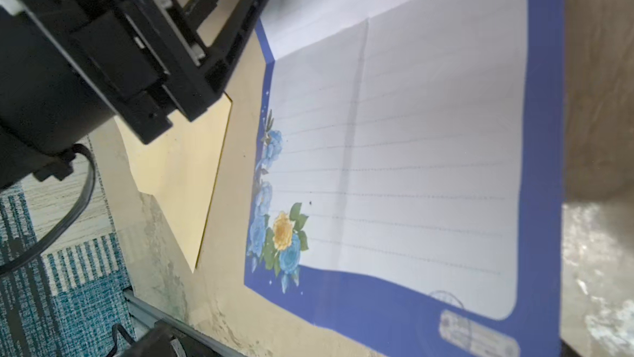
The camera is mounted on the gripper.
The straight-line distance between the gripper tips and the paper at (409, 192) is 8.1 centimeters.
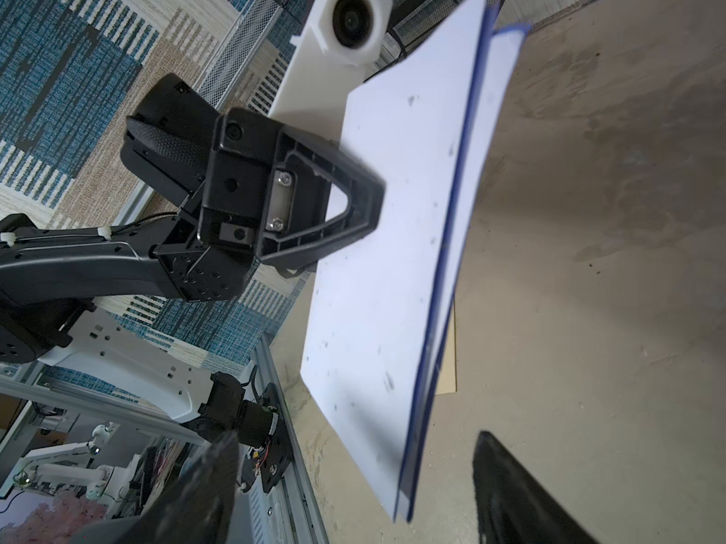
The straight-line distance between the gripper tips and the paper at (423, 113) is 9.7 centimeters.
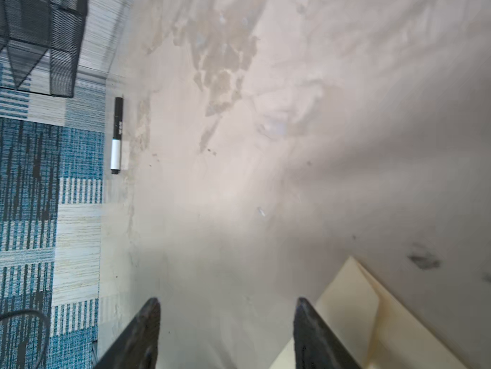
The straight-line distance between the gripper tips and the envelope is 6.3 centimeters.
